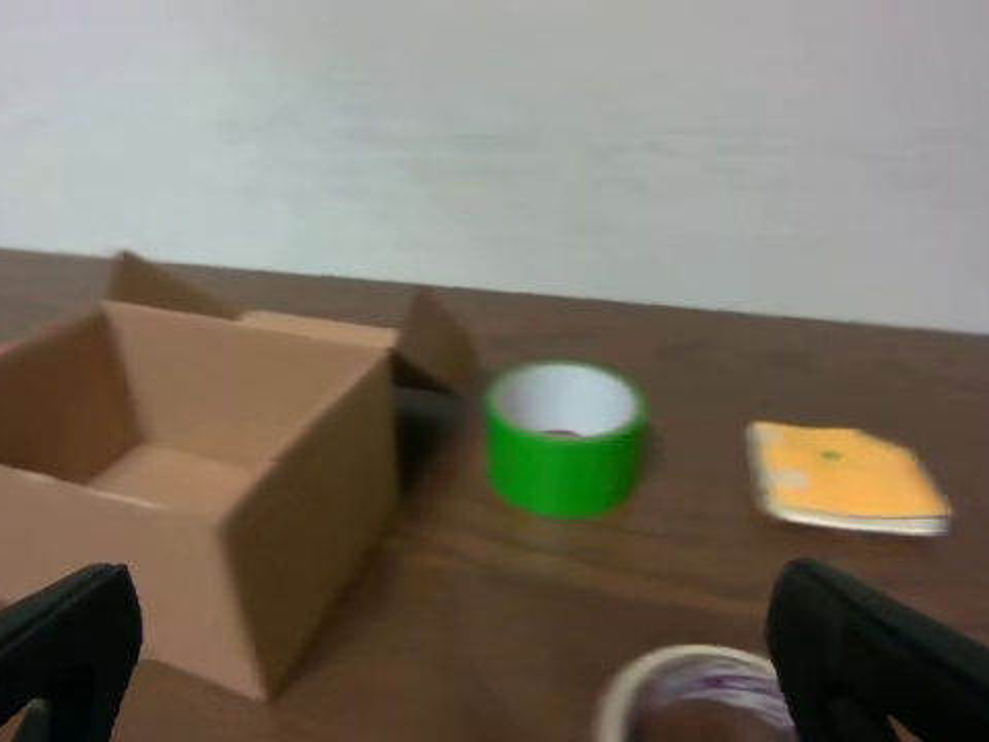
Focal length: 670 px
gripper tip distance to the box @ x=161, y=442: 37.5 cm
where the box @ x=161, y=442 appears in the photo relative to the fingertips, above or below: above
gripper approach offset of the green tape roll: 29.9 cm
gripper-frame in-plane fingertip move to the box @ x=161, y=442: left by 18.3 cm and down by 14.7 cm
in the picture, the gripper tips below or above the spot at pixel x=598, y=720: above
